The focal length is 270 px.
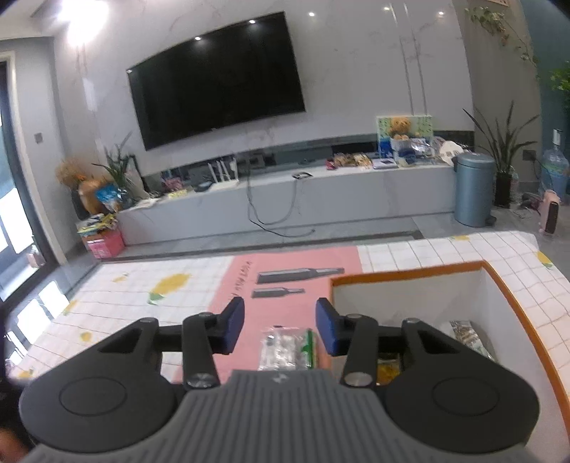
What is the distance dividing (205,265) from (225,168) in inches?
50.22

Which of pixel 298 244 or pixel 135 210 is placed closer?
pixel 298 244

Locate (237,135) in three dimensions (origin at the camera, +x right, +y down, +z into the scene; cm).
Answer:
(-29.1, -69.9, 167.2)

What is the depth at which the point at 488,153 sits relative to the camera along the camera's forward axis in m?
1.359

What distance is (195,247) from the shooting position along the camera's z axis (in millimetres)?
1692

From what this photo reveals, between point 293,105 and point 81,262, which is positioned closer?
point 293,105

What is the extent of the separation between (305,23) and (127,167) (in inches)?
67.39

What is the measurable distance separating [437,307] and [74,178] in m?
2.699

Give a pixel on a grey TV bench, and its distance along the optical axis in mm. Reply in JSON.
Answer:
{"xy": [285, 203], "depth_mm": 1582}

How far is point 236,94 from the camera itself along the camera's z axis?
57.41 inches

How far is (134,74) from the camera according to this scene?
1.440 meters

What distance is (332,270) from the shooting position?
504 millimetres

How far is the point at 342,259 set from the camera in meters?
0.535

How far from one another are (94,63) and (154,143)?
1077mm

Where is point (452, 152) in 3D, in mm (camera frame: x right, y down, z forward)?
(1017, -518, 1283)

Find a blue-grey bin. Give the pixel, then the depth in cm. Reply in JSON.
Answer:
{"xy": [473, 189], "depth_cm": 114.9}

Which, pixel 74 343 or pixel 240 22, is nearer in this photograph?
pixel 74 343

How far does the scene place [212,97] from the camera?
1.483 meters

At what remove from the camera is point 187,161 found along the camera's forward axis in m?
1.830

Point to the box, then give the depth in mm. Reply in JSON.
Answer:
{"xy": [409, 276], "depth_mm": 291}
